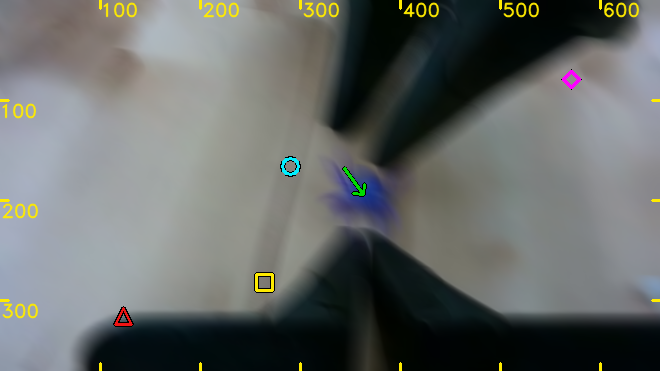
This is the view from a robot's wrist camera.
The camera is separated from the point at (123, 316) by 96 millimetres.
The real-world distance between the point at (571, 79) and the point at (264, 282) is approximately 176 millimetres.
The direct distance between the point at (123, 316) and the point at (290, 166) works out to 70 millimetres.
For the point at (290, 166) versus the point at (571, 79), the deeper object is the point at (571, 79).
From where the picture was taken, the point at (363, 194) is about 122 millimetres away.
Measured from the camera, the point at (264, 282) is 104 millimetres away.
